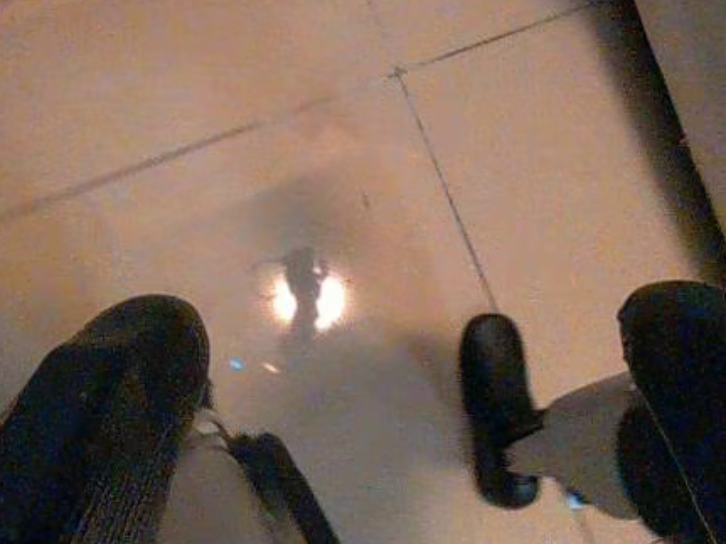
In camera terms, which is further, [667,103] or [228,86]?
[667,103]

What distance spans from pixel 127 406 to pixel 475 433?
64.2 centimetres

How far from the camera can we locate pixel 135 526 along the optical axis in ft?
0.263

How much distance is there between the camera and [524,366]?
70.2 centimetres

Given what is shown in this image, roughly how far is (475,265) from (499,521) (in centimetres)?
25.6

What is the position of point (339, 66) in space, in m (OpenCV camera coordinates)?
(-0.023, -0.198, 0.654)

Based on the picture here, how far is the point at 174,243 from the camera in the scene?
2.014 feet

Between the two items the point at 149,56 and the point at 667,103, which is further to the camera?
the point at 667,103

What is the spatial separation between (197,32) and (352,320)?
0.303m

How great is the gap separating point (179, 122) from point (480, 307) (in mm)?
342

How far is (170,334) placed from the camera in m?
0.091

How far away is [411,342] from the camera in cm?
67.5

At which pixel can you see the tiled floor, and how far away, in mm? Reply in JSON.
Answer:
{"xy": [319, 98], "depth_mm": 648}

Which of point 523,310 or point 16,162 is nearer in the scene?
point 16,162

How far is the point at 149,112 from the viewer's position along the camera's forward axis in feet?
1.991

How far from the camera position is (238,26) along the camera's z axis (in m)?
0.625

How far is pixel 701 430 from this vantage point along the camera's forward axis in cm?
8.8

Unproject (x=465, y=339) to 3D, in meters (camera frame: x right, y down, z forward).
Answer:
(0.103, 0.068, 0.689)
